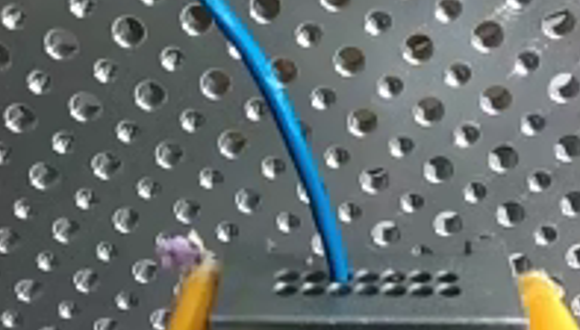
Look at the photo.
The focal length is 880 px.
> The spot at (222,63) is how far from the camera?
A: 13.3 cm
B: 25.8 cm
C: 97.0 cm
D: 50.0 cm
B
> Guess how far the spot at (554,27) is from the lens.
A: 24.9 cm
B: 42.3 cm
A
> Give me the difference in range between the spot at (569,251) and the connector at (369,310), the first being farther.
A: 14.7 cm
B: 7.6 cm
A
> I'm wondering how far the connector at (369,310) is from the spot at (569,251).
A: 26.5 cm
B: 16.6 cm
B
